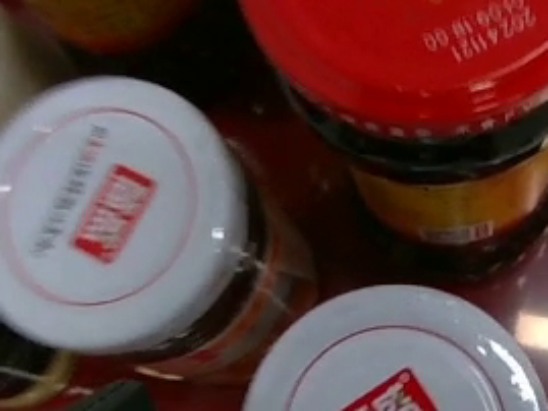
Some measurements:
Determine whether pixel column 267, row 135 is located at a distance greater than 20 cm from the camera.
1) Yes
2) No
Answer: 1
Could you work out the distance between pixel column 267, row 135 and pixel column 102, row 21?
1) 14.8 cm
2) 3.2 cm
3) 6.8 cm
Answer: 3
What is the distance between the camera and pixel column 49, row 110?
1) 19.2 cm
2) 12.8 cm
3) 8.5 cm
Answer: 1
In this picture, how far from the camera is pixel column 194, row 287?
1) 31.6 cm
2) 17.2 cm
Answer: 2
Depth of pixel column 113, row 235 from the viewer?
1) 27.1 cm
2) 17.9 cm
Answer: 2
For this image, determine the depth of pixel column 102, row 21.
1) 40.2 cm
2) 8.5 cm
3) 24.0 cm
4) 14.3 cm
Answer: 3
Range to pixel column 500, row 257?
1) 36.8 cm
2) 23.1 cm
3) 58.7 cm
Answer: 2
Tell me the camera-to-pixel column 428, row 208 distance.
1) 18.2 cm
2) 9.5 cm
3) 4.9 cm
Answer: 1
